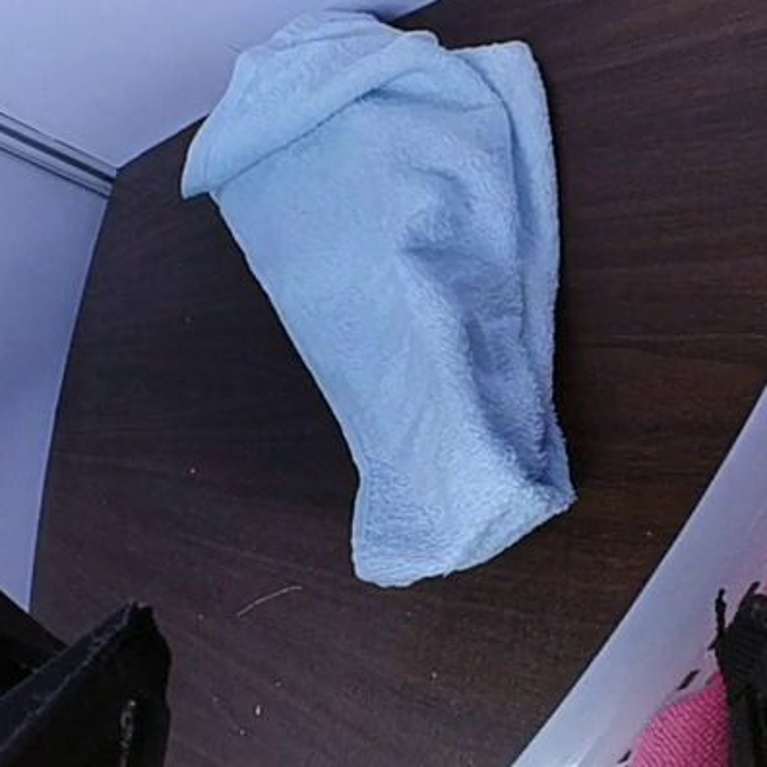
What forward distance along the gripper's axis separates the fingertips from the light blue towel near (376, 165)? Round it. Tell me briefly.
Approximately 22 cm.
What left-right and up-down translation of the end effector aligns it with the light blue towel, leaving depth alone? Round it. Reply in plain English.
3 cm to the left and 3 cm up to line up with the light blue towel.
